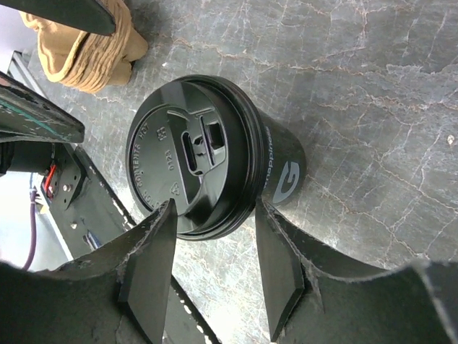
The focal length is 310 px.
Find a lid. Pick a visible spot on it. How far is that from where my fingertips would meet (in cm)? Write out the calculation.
Where the fingertips would meet: pixel (215, 206), depth ~ 15.0 cm
Lid: pixel (187, 154), depth ~ 15.6 cm
Forward = object depth - fingertip depth = 15.6 - 15.0 = 0.6 cm
Right of the fingertips ~ -1.4 cm
Down from the fingertips ~ -2.5 cm
Straight-line distance = sqrt(forward**2 + right**2 + down**2) = sqrt(0.6**2 + (-1.4)**2 + (-2.5)**2) = 2.9 cm
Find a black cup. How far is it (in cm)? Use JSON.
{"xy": [214, 156], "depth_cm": 14.3}
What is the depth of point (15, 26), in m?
0.61
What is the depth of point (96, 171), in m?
0.41
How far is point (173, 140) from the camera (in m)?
0.16
